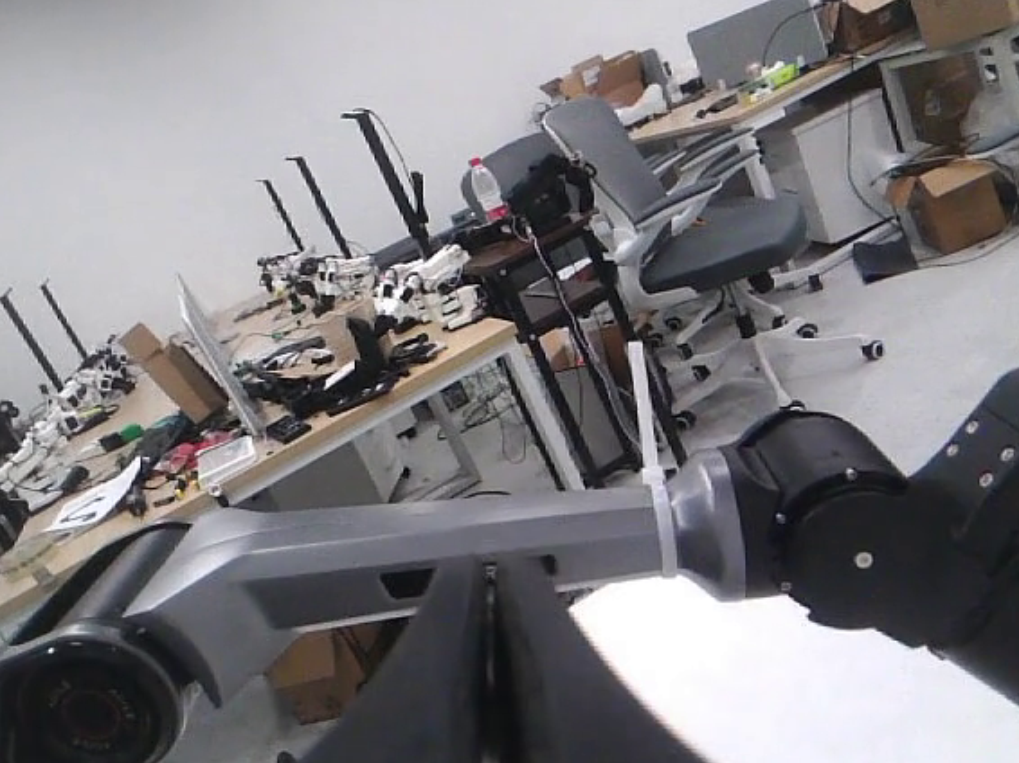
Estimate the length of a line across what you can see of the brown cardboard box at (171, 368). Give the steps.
Actual size ≈ 28.1 cm
Edge pixels: (131, 328), (214, 411)
Size in pixels = √((214 - 131)² + (411 - 328)²) = 117 px
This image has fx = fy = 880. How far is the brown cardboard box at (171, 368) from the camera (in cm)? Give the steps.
Distance = focal length × actual size / size in pixels = 880 × 28.1 / 117 = 211.4 cm
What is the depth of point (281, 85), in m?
4.46
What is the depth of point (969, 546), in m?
0.35
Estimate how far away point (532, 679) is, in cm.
8.7
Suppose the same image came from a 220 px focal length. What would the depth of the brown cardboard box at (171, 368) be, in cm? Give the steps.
Distance = focal length × actual size / size in pixels = 220 × 28.1 / 117 = 52.8 cm
